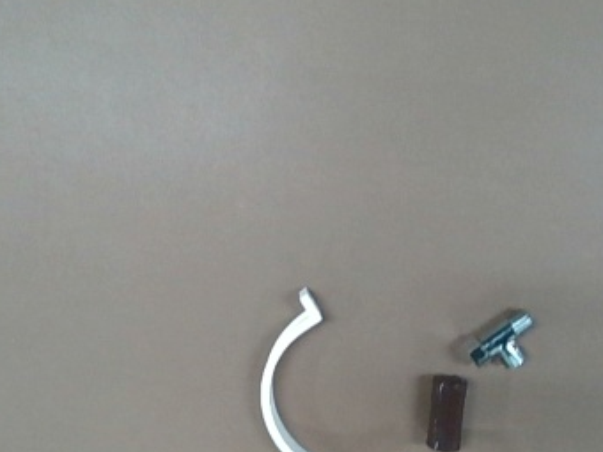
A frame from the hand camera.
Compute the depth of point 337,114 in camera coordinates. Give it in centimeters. ~57.4 cm
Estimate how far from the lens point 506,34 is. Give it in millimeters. ~562 mm
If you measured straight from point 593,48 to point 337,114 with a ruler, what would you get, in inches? ~8.2 in
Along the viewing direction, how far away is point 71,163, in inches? ~23.3 in
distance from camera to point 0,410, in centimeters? ~61.1 cm
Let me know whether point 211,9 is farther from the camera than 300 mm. yes
